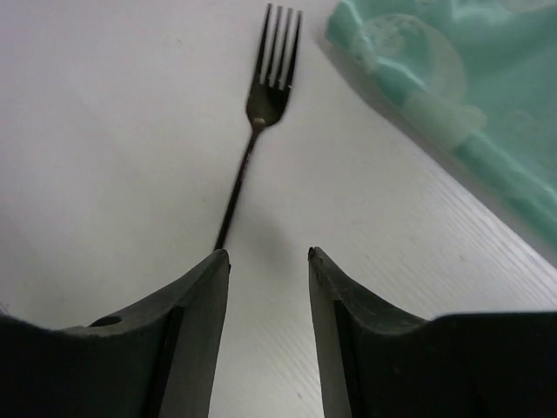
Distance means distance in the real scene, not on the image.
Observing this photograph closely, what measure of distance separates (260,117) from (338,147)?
1.85 inches

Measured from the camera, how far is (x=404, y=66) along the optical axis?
170 millimetres

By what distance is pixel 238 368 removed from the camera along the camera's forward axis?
0.660ft

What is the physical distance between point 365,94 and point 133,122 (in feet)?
0.467

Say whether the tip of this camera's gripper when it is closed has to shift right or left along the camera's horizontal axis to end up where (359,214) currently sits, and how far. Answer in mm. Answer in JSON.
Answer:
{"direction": "right", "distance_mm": 48}

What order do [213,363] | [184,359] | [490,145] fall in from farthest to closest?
[490,145]
[213,363]
[184,359]

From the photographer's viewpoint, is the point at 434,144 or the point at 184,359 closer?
the point at 184,359

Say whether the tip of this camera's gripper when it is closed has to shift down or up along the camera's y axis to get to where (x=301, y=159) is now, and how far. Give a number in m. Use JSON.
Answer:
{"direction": "up", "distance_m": 0.048}

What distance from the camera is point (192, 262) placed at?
207 millimetres

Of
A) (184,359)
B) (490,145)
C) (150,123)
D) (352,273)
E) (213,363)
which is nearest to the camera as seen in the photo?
(184,359)

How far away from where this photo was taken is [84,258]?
22.4 centimetres

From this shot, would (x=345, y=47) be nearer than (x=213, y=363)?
No

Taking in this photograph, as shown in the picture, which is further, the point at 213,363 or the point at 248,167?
the point at 248,167

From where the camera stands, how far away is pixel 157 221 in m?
0.212

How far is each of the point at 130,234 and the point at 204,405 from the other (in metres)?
0.144

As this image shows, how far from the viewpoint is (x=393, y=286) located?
7.20 inches

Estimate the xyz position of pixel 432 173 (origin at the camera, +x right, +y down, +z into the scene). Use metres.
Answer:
(0.080, -0.020, 0.178)

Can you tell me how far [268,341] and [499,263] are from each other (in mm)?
130

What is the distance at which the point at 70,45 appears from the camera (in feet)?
0.744

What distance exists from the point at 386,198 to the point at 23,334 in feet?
0.562

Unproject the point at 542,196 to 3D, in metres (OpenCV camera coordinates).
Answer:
(0.122, -0.007, 0.159)

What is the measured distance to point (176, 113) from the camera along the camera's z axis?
21.0 centimetres

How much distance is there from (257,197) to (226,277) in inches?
2.77

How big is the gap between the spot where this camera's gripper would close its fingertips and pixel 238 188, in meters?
0.063

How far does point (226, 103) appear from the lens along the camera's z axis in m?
0.202

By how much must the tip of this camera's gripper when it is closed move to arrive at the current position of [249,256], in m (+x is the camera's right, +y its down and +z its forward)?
(-0.013, 0.007, 0.051)

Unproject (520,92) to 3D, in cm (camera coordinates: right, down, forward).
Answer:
(11.4, -5.6, 16.2)
